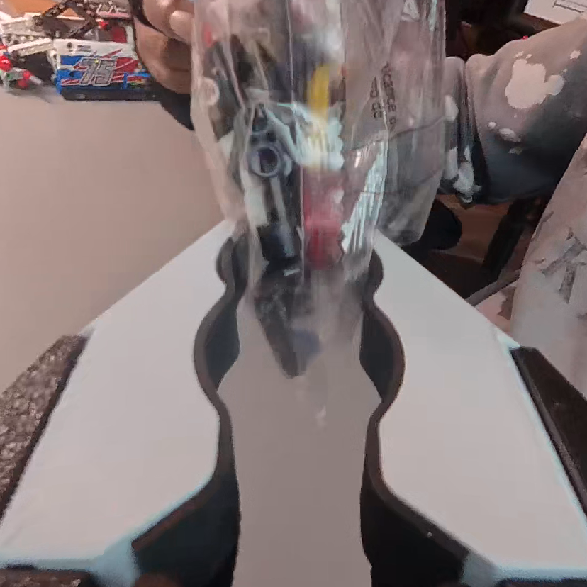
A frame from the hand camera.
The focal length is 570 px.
Prompt: So how far away from us is the partly built toy car at x=64, y=53 in this picture?
Response: About 525 mm

Prompt: So how far away from us is the spot at pixel x=413, y=536 in this picture?
Response: About 69 mm

Prompt: So how far away from us is the spot at pixel x=290, y=44 in this picture?
Response: About 100 mm

Prompt: So how far away from us is the spot at pixel x=111, y=557 in this picture?
Response: About 64 mm

Prompt: So how far away from us is the spot at pixel x=186, y=389 in this picture?
Response: About 85 mm

